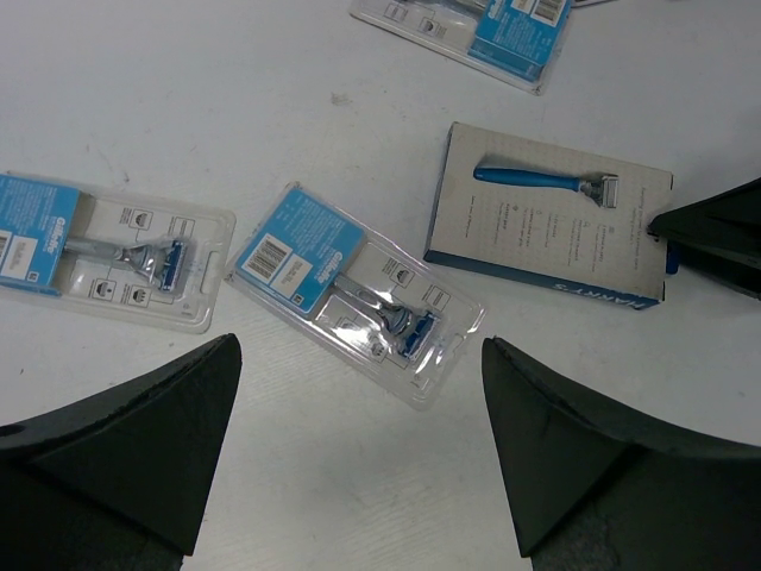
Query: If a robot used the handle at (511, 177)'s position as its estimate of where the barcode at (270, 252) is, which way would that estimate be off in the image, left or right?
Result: Right
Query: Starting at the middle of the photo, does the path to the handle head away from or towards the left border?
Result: Away from
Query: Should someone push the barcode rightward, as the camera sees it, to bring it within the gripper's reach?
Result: Yes
